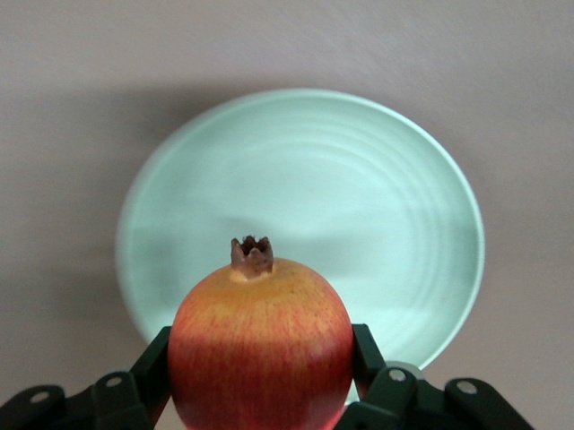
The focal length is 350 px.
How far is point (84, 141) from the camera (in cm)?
20.8
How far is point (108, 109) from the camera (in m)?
0.20
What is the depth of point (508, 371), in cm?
26.8
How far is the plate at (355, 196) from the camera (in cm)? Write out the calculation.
True span ≈ 22.9 cm
Edges: (125, 204), (483, 240)
Span in the image = sqrt((483 - 125)^2 + (240 - 204)^2) = 360 px
Depth = focal length * true span / span in the image = 350 * 22.9 / 360 = 22.3 cm
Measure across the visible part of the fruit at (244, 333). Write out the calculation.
True span ≈ 6.7 cm
Edges: (170, 333), (352, 333)
Span in the image = 352 - 170 = 182 px
